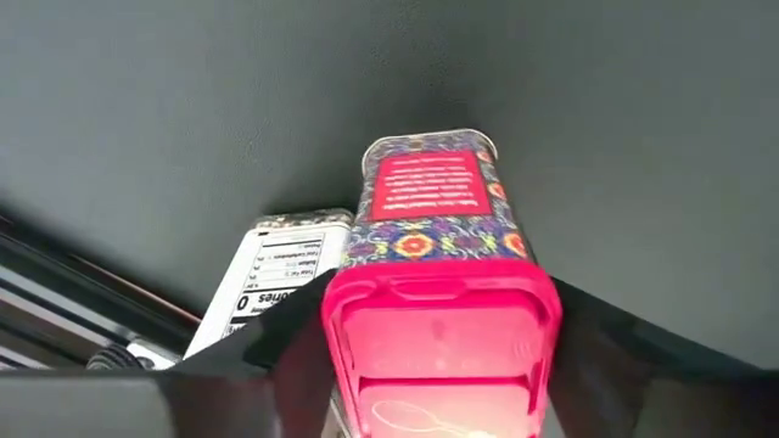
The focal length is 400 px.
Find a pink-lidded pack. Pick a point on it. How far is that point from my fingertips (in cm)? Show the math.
Where the fingertips would meet: at (429, 292), depth ≈ 11.0 cm
Pink-lidded pack: at (442, 314), depth ≈ 7.3 cm
Forward = object depth - fingertip depth = 7.3 - 11.0 = -3.7 cm
Right of the fingertips ≈ -0.1 cm
Down from the fingertips ≈ -0.2 cm
Straight-line distance = sqrt(forward^2 + right^2 + down^2) = sqrt((-3.7)^2 + (-0.1)^2 + (-0.2)^2) = 3.7 cm
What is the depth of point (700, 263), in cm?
16.6
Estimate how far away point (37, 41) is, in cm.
12.6
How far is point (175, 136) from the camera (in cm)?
14.2
